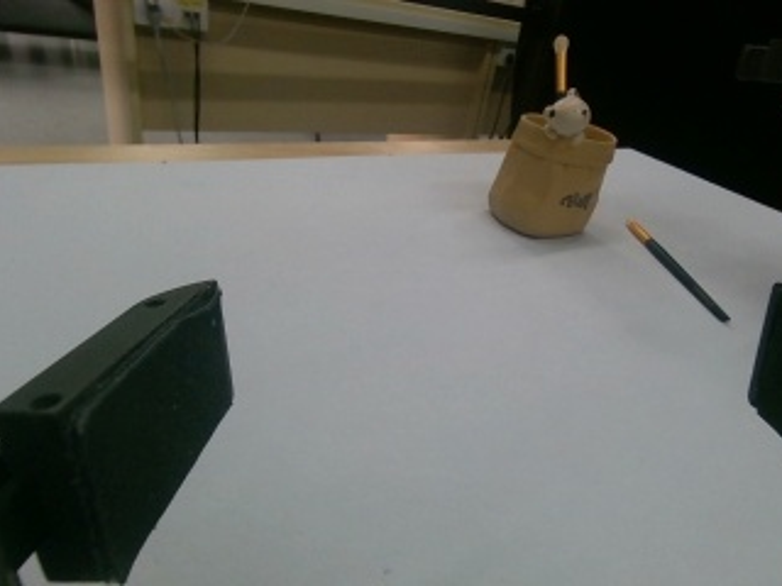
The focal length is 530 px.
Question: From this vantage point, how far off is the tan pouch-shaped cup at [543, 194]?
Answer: 38.3 centimetres

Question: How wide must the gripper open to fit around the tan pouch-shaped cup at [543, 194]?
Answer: 7.3 centimetres

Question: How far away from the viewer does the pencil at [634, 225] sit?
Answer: 45.2 centimetres

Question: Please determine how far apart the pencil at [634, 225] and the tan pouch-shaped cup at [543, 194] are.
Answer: 11.5 centimetres

